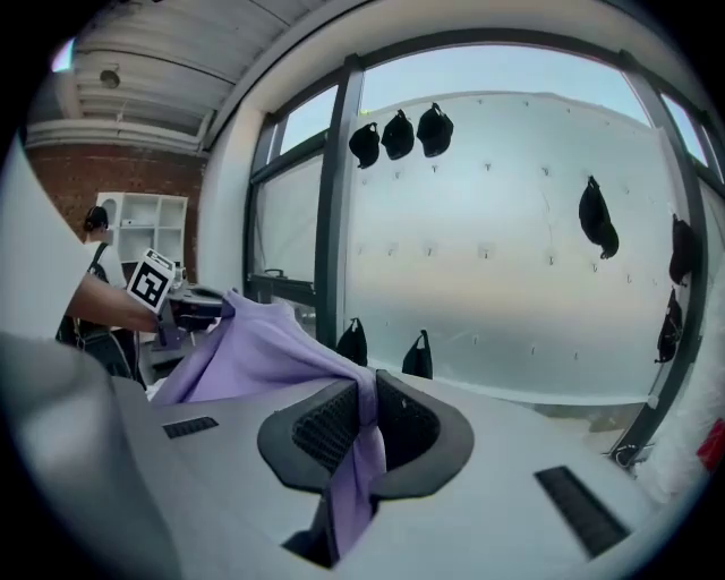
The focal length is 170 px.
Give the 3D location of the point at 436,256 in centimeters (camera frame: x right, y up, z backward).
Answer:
(22.6, 11.1, -57.8)

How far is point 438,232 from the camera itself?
1.852ft

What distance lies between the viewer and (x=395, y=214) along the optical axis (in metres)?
0.64

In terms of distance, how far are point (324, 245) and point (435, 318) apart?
53.2cm

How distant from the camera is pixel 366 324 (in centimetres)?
75.5

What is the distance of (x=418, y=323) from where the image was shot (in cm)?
63.6

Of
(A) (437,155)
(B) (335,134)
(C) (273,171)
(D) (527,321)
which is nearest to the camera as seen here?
(D) (527,321)

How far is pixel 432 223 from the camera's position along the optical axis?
572 mm

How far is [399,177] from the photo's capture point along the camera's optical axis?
60.7 cm

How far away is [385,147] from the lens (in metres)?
0.60

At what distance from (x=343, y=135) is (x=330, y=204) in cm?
35.7

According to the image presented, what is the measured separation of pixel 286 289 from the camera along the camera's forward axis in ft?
3.00

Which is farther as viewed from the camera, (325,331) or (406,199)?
(325,331)

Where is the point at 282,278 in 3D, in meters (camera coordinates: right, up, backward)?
(-0.528, 0.060, -0.941)

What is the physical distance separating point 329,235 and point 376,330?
45.2 cm

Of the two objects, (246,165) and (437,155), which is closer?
(437,155)

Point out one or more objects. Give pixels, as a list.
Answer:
- fabric (266, 351)

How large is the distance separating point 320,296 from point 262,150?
1.38 meters
